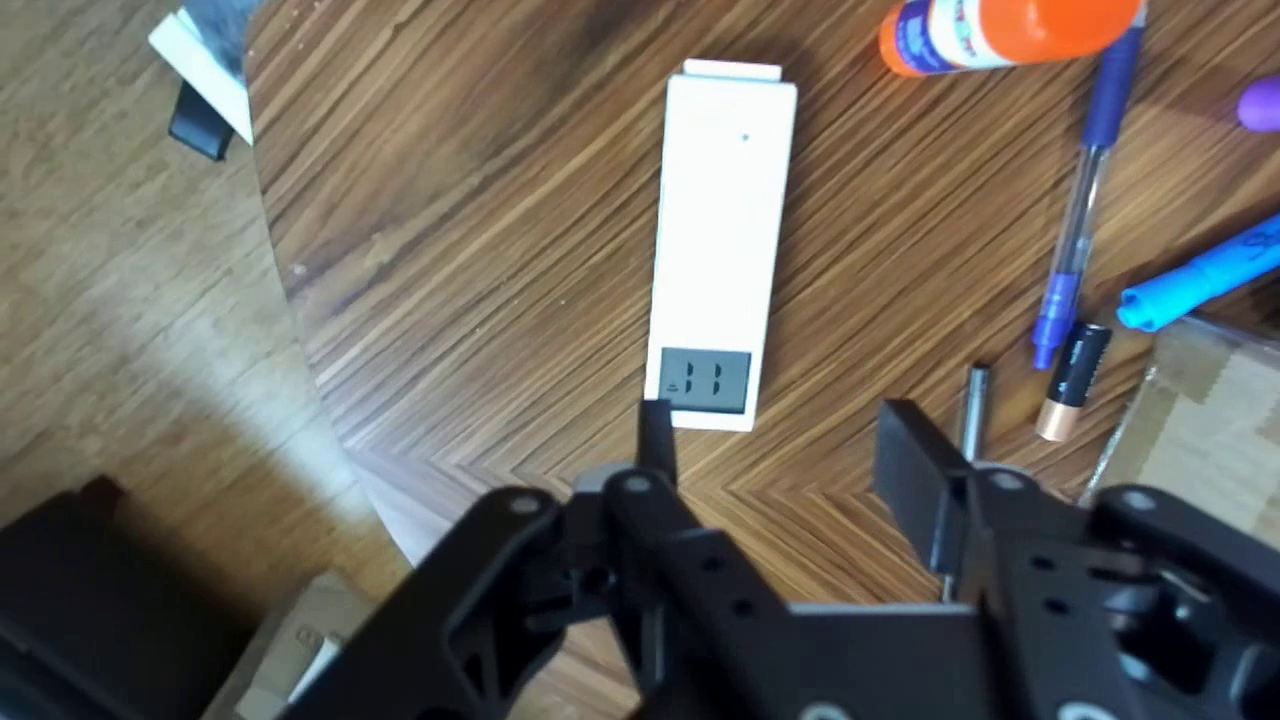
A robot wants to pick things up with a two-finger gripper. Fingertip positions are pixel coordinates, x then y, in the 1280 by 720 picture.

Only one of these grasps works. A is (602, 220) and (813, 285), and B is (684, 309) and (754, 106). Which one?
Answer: A

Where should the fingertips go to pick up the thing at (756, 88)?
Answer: [[627, 246], [796, 257]]

